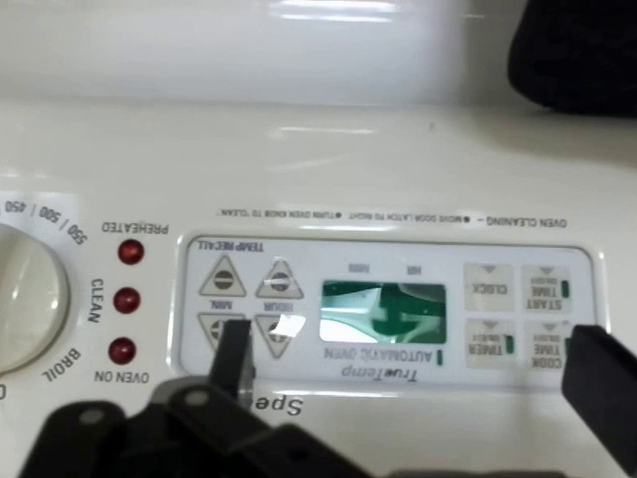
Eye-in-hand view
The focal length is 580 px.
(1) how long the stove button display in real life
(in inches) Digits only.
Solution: 5.9
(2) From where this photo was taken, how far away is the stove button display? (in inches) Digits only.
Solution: 8.2
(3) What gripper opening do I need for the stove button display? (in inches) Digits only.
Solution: 2.1
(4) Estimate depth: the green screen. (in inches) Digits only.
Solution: 8.1
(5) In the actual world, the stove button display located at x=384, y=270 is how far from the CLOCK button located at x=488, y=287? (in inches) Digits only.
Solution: 1.5
